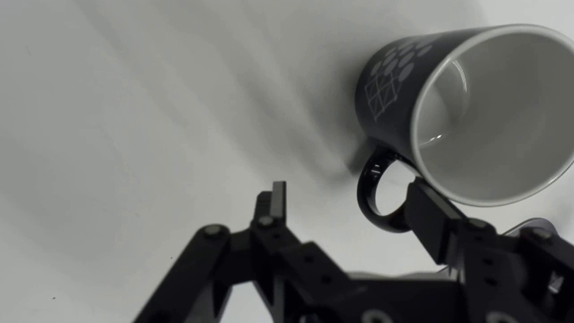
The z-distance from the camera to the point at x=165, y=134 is 24 centimetres.
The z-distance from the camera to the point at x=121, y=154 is 24 centimetres.
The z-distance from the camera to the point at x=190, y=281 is 9 centimetres.
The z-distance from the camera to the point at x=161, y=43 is 22 centimetres.
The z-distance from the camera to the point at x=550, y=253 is 11 centimetres.
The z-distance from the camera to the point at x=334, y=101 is 24 centimetres.
